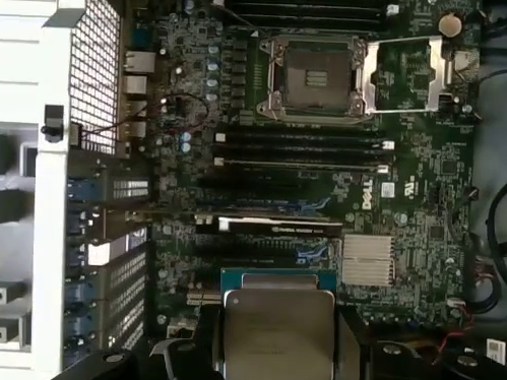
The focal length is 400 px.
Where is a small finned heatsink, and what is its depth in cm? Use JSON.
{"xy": [368, 258], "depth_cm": 35.7}
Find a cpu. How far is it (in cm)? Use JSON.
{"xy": [277, 336], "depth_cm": 15.6}
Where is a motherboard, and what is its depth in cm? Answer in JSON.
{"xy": [409, 212], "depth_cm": 36.1}
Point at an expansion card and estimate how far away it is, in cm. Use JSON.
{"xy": [267, 224], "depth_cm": 29.0}
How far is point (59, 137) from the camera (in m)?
0.21
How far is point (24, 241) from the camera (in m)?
0.38
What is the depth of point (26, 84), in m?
0.38
